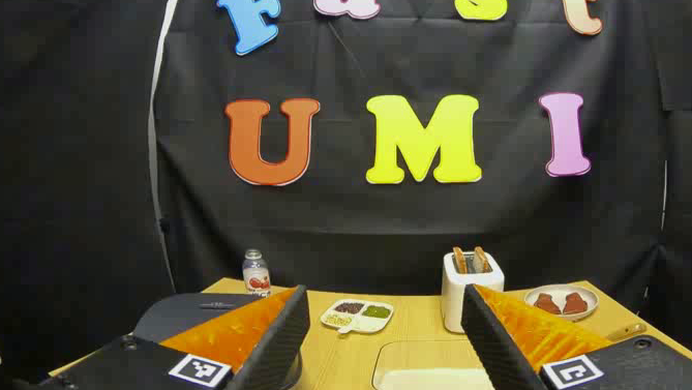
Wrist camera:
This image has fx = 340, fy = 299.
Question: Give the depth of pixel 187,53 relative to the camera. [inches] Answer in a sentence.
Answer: Pixel 187,53 sits 37.8in from the camera.

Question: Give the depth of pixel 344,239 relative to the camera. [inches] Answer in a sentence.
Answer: Pixel 344,239 sits 38.2in from the camera.

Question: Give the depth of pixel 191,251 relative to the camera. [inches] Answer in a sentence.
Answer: Pixel 191,251 sits 41.6in from the camera.

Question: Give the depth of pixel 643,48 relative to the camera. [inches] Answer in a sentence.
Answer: Pixel 643,48 sits 24.9in from the camera.

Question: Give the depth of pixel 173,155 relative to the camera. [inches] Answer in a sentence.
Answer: Pixel 173,155 sits 39.7in from the camera.

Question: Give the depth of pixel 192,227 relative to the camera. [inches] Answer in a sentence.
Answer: Pixel 192,227 sits 40.9in from the camera.

